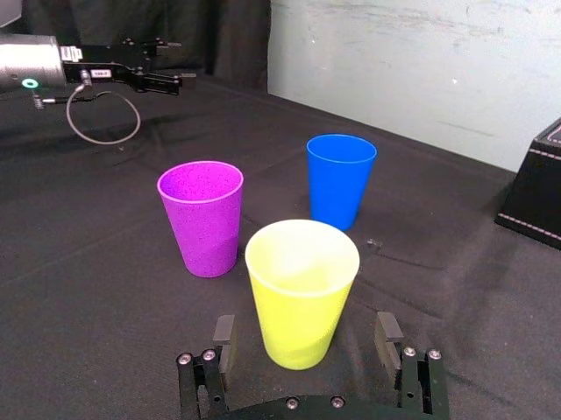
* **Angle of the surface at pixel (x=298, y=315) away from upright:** 8 deg
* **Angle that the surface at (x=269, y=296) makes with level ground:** 82 deg
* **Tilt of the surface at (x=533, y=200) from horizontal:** 88 deg
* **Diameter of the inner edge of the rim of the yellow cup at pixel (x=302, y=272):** 0.06 m
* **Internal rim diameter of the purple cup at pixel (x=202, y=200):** 0.06 m
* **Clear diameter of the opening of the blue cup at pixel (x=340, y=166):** 0.06 m
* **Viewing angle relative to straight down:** 56 deg
